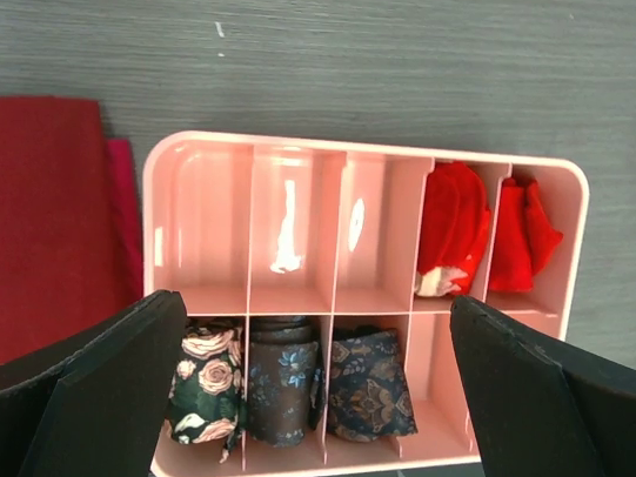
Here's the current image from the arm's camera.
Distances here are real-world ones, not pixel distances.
How far are the point at (516, 35) and the point at (633, 103) from each other?
It's about 13.7 cm.
How much is the distance from the point at (561, 22) to the point at (624, 190)?
About 17.0 cm, straight-line.
Compute the depth of the point at (60, 2) in camera coordinates.
It's 31.7 cm away.
Estimate the camera's range to the point at (516, 35).
About 38.7 cm from the camera.
